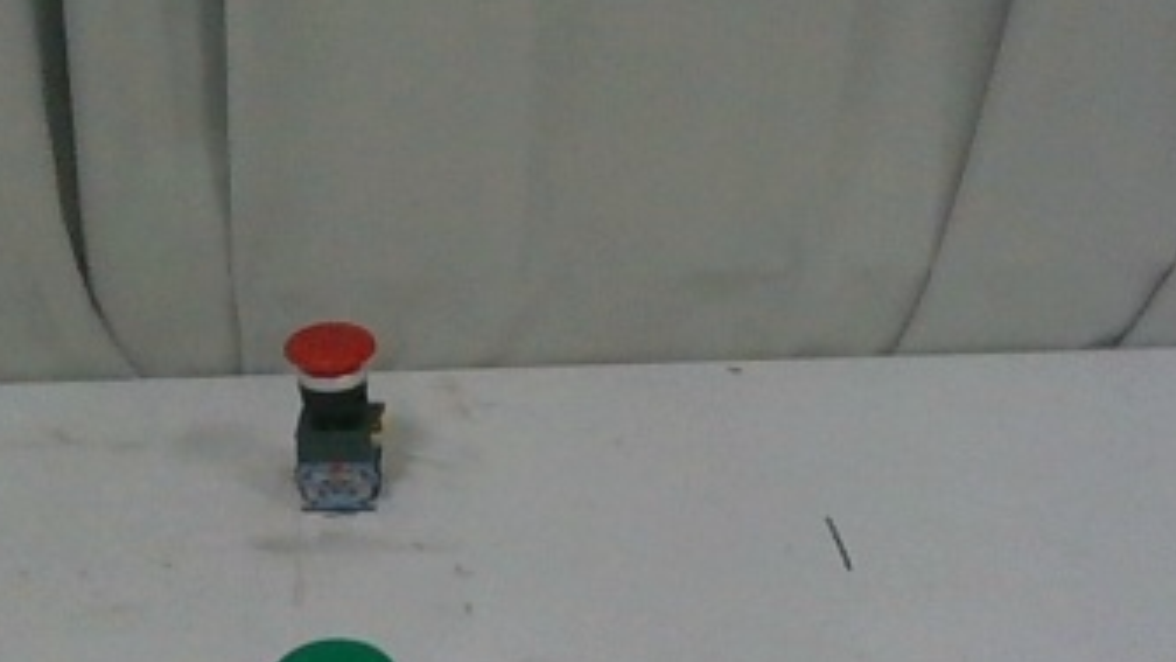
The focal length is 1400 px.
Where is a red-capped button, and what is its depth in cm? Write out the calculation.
Pixel: (327, 352)
Edge pixels: (285, 350), (376, 350)
Size in the image = 376 - 285 = 91 px
Real size ~ 3.8 cm
Distance = focal length * real size / size in the image = 1400 * 3.8 / 91 = 58.5 cm
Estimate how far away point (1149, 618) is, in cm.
53.1
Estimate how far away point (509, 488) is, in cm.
62.0
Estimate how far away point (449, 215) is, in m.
0.653
